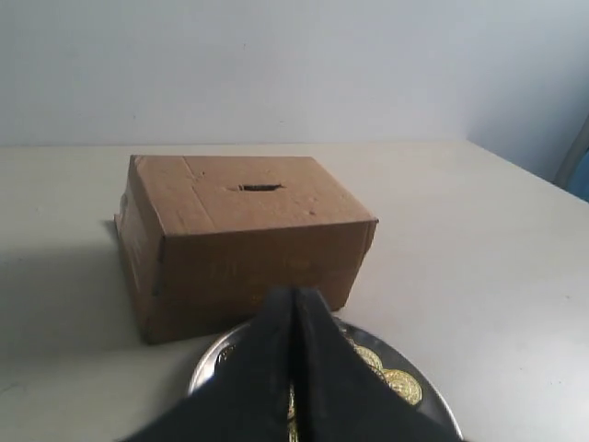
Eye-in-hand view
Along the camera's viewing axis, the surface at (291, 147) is 800 mm out.
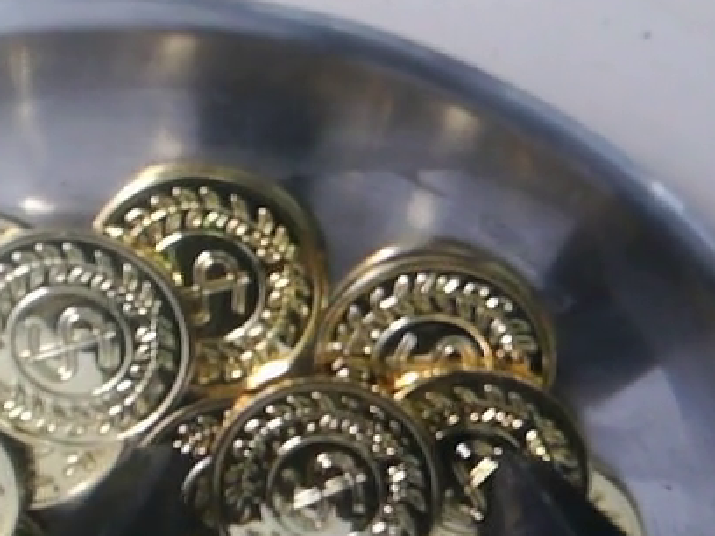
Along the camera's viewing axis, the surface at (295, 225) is 117 mm out.
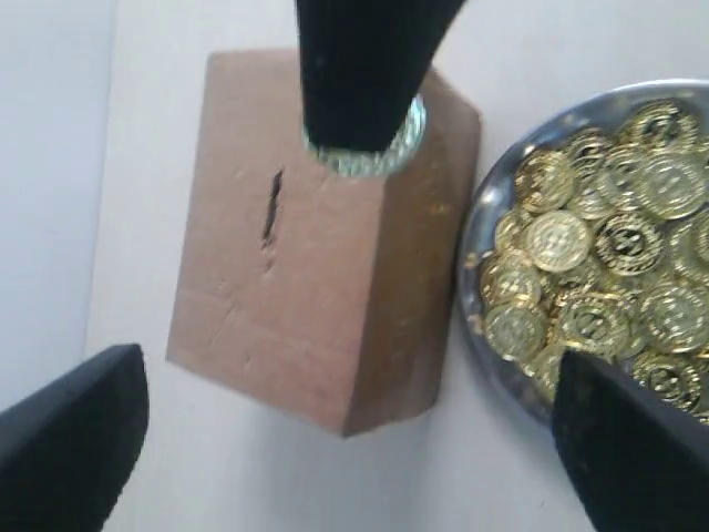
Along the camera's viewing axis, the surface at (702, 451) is 79 mm out.
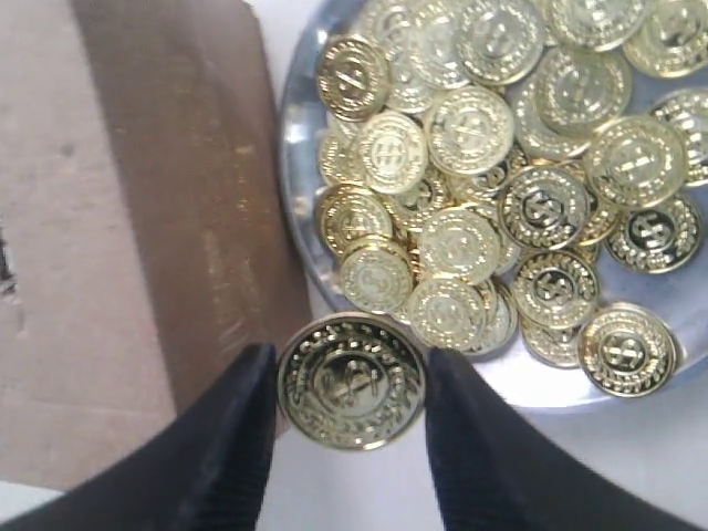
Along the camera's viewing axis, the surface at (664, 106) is 200 mm out.
